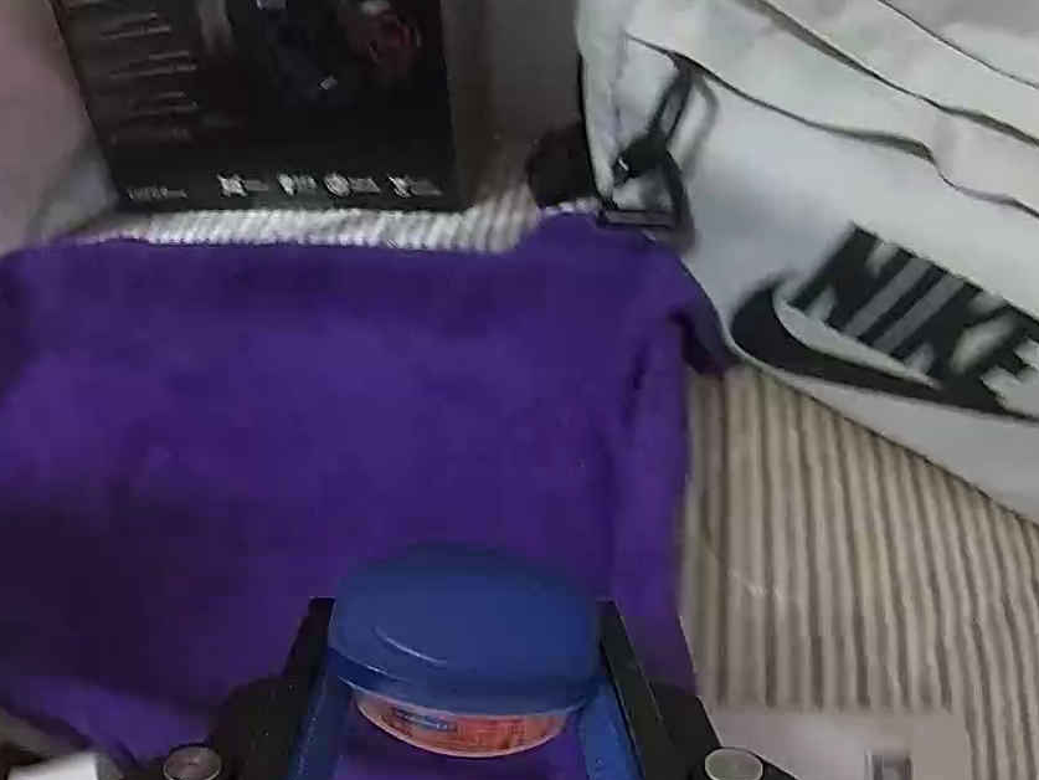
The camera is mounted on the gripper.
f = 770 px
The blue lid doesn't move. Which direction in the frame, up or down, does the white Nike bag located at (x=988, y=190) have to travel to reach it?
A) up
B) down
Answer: B
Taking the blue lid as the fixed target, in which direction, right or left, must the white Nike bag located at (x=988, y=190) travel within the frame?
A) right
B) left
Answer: B
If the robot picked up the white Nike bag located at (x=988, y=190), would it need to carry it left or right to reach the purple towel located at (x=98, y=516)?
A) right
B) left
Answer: B
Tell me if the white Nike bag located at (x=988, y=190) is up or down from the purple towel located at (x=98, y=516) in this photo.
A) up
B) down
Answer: A
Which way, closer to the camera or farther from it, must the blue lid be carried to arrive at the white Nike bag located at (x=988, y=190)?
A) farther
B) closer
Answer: A
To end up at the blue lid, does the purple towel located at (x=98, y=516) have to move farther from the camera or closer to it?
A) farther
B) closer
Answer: B
